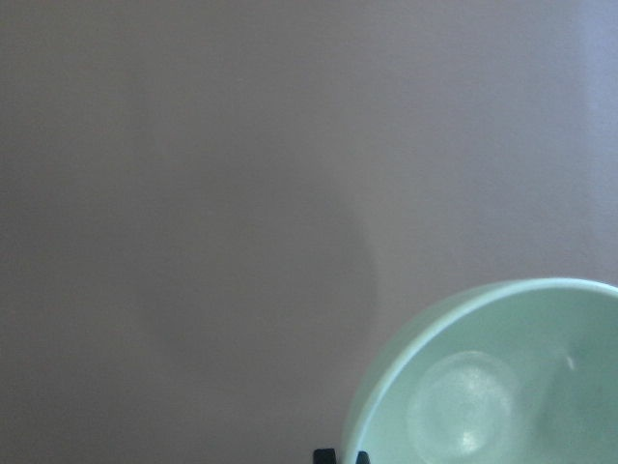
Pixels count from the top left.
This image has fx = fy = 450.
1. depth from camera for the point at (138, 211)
26.9 cm.
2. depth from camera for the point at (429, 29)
30.1 cm.
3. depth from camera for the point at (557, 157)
31.7 cm.
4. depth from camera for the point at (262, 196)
28.2 cm.
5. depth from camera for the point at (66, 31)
26.2 cm.
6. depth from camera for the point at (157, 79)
27.1 cm.
